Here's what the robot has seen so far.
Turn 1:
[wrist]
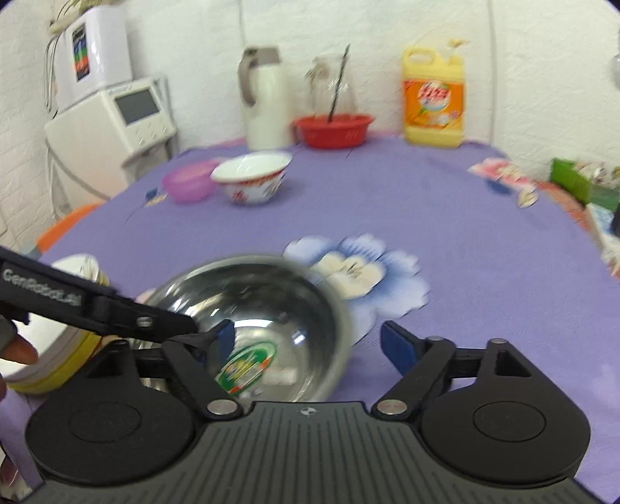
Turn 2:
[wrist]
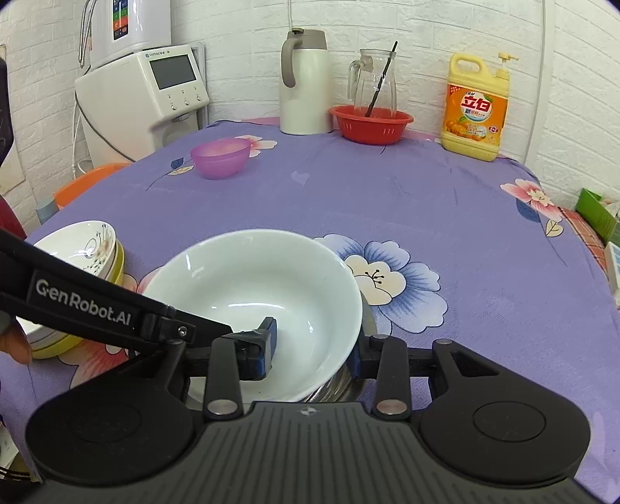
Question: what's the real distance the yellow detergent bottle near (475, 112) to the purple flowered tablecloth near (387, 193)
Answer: 34.6cm.

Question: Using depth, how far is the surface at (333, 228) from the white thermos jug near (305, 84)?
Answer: 41.1cm.

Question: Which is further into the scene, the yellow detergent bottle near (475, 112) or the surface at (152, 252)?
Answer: The yellow detergent bottle near (475, 112).

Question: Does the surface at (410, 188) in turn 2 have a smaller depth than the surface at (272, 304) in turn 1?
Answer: No.

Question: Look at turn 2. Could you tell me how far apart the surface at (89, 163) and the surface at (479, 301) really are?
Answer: 123.1cm.

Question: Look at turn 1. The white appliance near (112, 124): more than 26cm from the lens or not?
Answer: Yes.

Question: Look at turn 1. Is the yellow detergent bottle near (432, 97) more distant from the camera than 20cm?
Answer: Yes.

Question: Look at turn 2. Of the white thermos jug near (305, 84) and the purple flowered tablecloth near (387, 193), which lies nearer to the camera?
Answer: The purple flowered tablecloth.

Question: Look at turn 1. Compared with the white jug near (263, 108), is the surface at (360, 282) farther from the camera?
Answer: No.

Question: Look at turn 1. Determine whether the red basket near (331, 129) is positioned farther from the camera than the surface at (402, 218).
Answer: Yes.

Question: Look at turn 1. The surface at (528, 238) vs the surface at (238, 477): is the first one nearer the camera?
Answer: No.

